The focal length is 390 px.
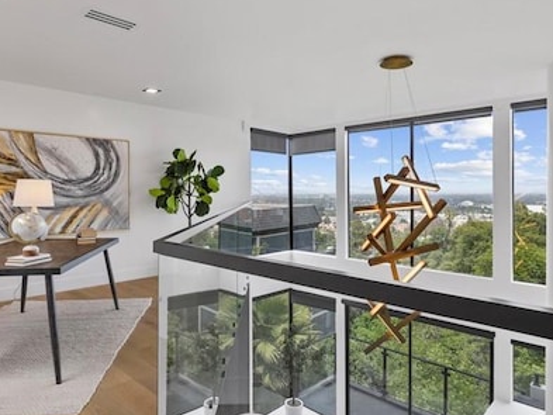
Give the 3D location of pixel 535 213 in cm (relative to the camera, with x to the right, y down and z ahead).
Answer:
(323, 7, 494)

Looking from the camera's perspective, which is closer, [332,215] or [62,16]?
[62,16]

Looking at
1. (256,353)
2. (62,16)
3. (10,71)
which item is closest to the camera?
(62,16)

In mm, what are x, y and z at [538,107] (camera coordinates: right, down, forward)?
(3240, -1243, 4885)

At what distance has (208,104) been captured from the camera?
17.5ft

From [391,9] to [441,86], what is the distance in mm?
2149

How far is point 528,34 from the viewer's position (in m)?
2.91

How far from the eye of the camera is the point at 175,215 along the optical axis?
18.9 ft

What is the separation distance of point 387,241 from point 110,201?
3492 mm

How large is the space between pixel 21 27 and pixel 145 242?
10.5 ft

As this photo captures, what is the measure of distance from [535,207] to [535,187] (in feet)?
0.81

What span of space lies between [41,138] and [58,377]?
10.2ft

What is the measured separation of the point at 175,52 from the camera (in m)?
3.35

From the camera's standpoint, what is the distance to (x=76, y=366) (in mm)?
2597

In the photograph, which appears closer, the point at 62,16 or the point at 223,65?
the point at 62,16

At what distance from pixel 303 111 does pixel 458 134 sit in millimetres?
2238

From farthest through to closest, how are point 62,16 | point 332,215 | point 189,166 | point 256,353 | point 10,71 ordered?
point 332,215
point 189,166
point 10,71
point 256,353
point 62,16

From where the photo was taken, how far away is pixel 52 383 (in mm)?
2374

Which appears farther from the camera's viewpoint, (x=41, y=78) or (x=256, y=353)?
(x=41, y=78)

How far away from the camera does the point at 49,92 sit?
4.51 m

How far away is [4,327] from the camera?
3328 mm

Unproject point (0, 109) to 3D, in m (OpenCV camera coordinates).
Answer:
(-3.00, -1.07, 4.18)

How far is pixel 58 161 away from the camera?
461cm
